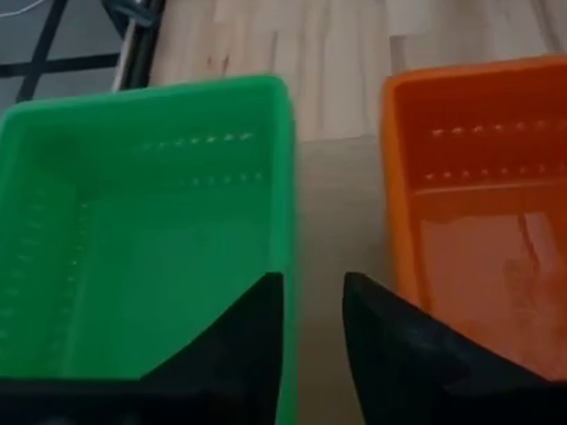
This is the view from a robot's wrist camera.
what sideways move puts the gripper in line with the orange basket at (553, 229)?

My estimate is 0.097 meters to the right.

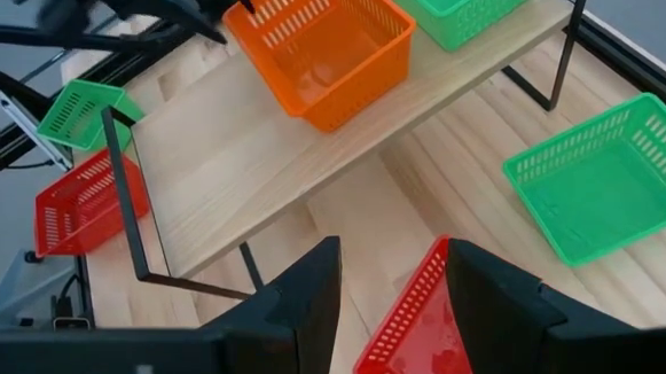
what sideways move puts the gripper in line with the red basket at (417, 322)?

My estimate is 0.046 meters to the right.

